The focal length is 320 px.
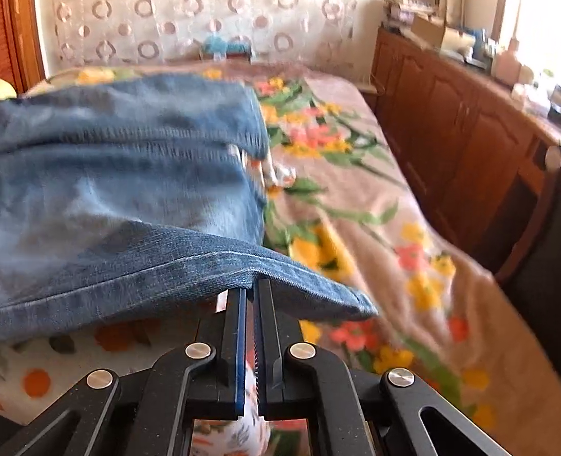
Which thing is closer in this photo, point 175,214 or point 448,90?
point 175,214

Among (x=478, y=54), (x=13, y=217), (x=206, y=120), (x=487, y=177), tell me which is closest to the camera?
(x=13, y=217)

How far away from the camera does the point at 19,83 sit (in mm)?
944

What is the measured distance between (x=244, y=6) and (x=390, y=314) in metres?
1.977

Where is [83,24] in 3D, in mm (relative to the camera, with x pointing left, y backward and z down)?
(1308, -1498, -1382)

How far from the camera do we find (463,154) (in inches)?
45.65

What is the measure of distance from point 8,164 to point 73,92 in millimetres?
173

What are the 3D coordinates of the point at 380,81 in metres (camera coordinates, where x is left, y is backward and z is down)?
(-0.691, -1.863, -0.960)

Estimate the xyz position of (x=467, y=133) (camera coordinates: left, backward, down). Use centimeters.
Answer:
(-80.3, -112.5, -38.1)

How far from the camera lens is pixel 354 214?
2.184 feet

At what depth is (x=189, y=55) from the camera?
5.953 ft

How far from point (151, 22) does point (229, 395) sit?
2.219m

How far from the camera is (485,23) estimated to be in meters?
1.204

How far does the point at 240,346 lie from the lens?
0.281ft

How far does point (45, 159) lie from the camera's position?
0.239 m

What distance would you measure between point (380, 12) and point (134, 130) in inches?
84.00

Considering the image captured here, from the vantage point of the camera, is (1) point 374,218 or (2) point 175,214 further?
(1) point 374,218

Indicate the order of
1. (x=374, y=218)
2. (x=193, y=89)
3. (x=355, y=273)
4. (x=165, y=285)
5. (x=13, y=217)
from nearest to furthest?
1. (x=165, y=285)
2. (x=13, y=217)
3. (x=193, y=89)
4. (x=355, y=273)
5. (x=374, y=218)

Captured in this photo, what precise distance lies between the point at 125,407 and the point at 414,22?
2.006 meters

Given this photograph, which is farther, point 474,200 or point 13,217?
point 474,200

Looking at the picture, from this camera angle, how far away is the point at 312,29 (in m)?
1.759

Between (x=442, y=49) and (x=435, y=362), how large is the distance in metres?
1.489

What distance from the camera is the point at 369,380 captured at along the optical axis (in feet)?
0.245
